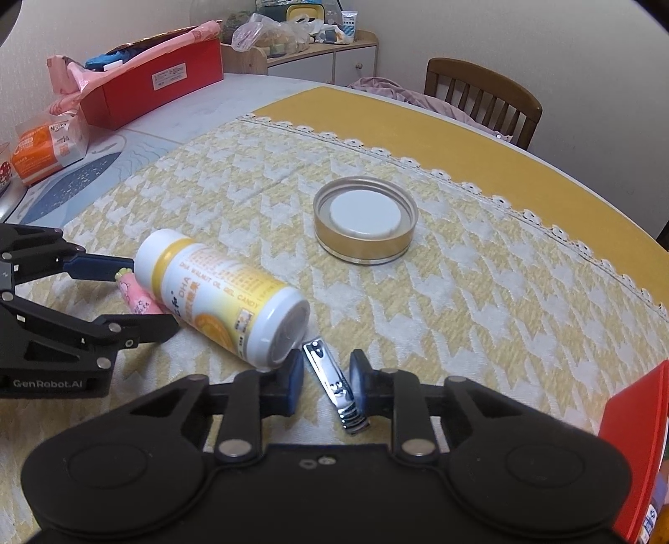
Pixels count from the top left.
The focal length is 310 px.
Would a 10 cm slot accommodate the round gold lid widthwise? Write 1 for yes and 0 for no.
1

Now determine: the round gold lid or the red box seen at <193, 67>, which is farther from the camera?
The red box

